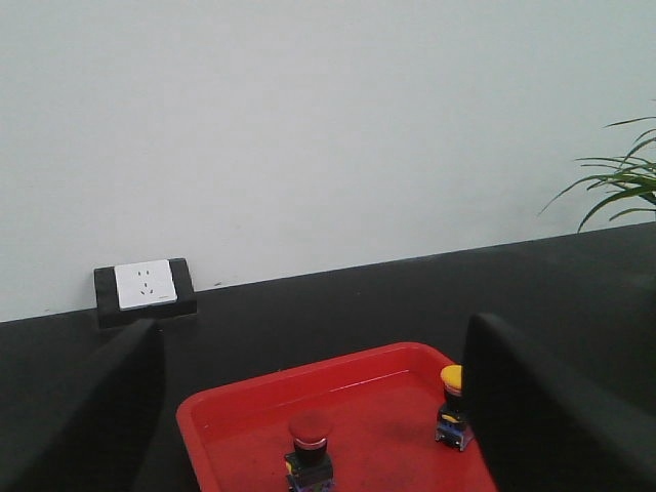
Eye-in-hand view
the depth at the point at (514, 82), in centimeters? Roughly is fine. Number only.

110

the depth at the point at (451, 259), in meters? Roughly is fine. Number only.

1.11

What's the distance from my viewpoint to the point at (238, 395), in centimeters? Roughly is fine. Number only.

57

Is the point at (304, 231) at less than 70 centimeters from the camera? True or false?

false

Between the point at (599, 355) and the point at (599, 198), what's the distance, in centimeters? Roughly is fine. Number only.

74

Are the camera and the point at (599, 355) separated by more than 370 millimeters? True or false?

true

